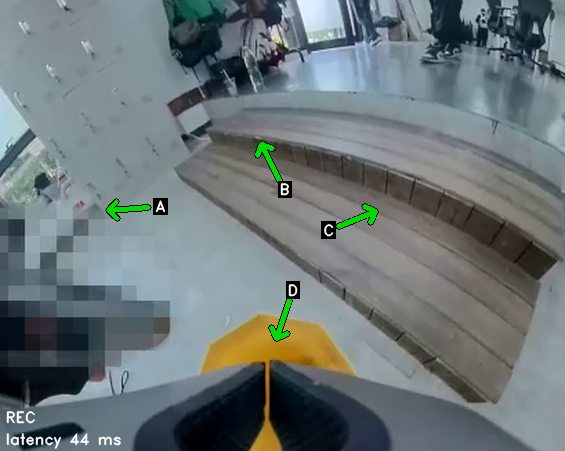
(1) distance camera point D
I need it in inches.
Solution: Approx. 11.6 in.
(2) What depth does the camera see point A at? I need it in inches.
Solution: Approx. 56.8 in.
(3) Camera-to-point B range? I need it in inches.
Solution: Approx. 40.3 in.
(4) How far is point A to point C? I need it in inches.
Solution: Approx. 75.6 in.
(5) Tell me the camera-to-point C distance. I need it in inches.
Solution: Approx. 24.4 in.
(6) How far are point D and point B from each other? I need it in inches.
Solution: Approx. 36.9 in.
